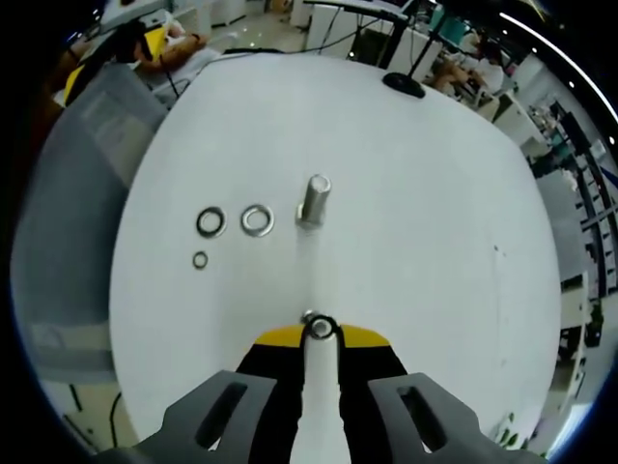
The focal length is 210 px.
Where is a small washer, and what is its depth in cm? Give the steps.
Location: (252, 231)
Opposite edges: (240, 220), (273, 220)
Size in pixels = 273 - 240 = 33 px
Physical size ~ 3.5 cm
Distance = focal length * physical size / size in pixels = 210 * 3.5 / 33 = 22.3 cm
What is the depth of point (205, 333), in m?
0.165
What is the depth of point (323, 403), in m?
0.160
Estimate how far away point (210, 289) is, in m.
0.180
